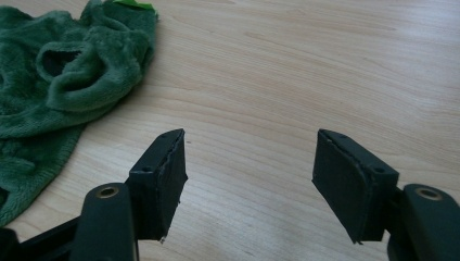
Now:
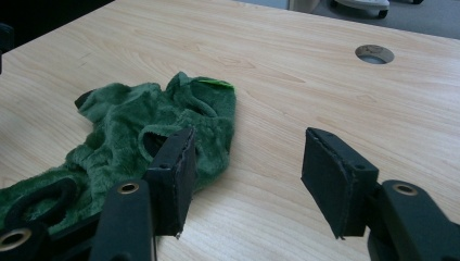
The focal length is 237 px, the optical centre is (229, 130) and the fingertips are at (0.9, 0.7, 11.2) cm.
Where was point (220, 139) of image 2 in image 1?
[127, 46]
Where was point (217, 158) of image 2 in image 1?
[124, 65]
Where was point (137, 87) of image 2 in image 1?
[41, 17]
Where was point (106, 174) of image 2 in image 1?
out of view
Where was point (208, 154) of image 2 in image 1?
[115, 64]
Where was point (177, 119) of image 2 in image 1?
[84, 38]
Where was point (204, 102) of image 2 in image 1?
[116, 20]
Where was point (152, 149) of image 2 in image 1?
[53, 69]
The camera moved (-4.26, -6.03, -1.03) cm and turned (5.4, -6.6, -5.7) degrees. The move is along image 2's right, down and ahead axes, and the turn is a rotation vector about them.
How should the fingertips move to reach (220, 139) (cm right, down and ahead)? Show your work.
Match in image 1: (127, 46)
Lens distortion: small
Corrected for the turn = (127, 46) rotated by (-5.4, 6.6, 5.7) degrees = (167, 65)
Parallax in y = 65 - 139 = -74 px
Pixels from centre = 65 - 130 = -65 px
Depth = (focal length * move down - pixels from centre * move ahead) / parallax = (237 * (-6.03) - (-65) * (-1.03)) / (-74) = (-1429.11 - 66.95) / (-74) = -1496.06 / (-74) = 20.2 cm
Right of the camera = (x - centre x) * depth / focal length = (220 - 229) * 20.2 / 237 = -0.8 cm
Down from the camera = (y - centre y) * depth / focal length = (139 - 130) * 20.2 / 237 = 0.8 cm
From the fingertips = (right, down, depth) - fingertips = (-0.8, 0.8, 20.2) - (0.9, 0.7, 11.2) = (-1.7, 0.1, 9.0) cm
Between the fingers? no
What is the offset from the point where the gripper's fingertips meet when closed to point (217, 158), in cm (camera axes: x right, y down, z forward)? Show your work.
Match in image 1: (124, 65)
Lens distortion: small
Corrected for the turn = (124, 65) rotated by (-5.4, 6.6, 5.7) degrees = (162, 82)
Parallax in y = 82 - 158 = -76 px
Pixels from centre = 82 - 130 = -48 px
Depth = (focal length * move down - pixels from centre * move ahead) / parallax = (237 * (-6.03) - (-48) * (-1.03)) / (-76) = (-1429.11 - 49.44) / (-76) = -1478.55 / (-76) = 19.5 cm
Right of the camera = (x - centre x) * depth / focal length = (217 - 229) * 19.5 / 237 = -1.0 cm
Down from the camera = (y - centre y) * depth / focal length = (158 - 130) * 19.5 / 237 = 2.3 cm
From the fingertips = (right, down, depth) - fingertips = (-1.0, 2.3, 19.5) - (0.9, 0.7, 11.2) = (-1.9, 1.6, 8.3) cm
Between the fingers? no
